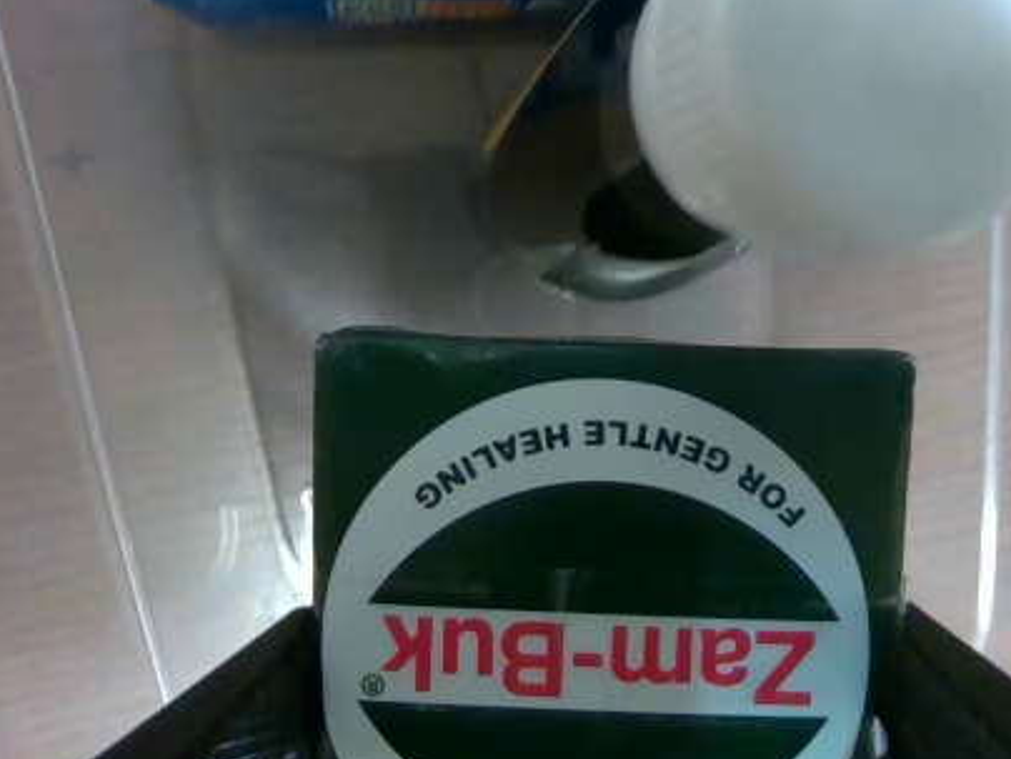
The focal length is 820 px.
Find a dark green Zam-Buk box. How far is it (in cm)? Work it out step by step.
Position in the image: (611, 507)
Opposite edges: (317, 565), (899, 589)
Apparent size = sqrt((899 - 317)^2 + (589 - 565)^2) = 582 px
Real size ≈ 5.8 cm
Distance from the camera = focal length * real size / apparent size = 820 * 5.8 / 582 = 8.2 cm
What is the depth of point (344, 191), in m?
0.156
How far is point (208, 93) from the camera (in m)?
0.148
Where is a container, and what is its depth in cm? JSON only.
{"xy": [106, 194], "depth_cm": 14.8}
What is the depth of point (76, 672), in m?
0.166
